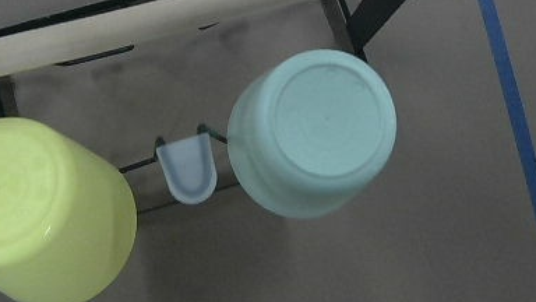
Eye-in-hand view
(1) What gripper opening do I need for the small pale mint-green plastic tumbler seen at (x=313, y=125)?
[A] 8.1 in
[B] 4.4 in
[C] 15.1 in
[D] 2.3 in
Solution: D
